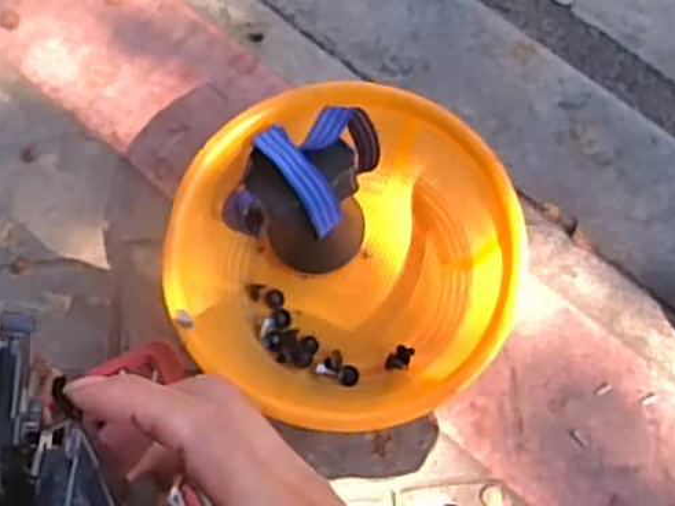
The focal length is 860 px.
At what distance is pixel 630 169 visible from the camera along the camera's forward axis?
2.545 feet

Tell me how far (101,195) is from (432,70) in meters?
0.328

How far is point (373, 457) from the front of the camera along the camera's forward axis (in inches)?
27.35

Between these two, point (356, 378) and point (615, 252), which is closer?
point (356, 378)

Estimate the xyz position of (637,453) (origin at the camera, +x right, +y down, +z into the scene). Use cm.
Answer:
(23.9, 16.0, 68.9)

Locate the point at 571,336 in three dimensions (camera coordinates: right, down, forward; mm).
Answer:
(195, 70, 721)

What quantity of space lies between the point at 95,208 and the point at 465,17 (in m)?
0.394

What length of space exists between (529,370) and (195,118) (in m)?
0.370

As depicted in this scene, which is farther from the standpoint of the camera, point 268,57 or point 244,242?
point 268,57

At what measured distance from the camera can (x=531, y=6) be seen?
3.051ft

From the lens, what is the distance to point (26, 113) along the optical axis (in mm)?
798

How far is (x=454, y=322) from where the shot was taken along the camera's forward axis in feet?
2.314

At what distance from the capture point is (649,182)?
77.2 cm

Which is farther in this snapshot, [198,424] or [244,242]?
[244,242]

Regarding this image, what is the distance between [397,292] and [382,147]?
4.75 inches

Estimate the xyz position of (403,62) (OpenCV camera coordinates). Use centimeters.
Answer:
(6.3, -18.1, 82.0)

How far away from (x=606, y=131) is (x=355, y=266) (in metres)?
0.268

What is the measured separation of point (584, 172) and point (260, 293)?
31.4 cm

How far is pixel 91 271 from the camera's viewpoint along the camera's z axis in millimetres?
754

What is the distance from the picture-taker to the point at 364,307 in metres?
0.716

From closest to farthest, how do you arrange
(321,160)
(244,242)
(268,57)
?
(321,160), (244,242), (268,57)

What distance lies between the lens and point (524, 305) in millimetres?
731

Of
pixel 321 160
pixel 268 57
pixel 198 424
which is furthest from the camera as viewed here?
pixel 268 57
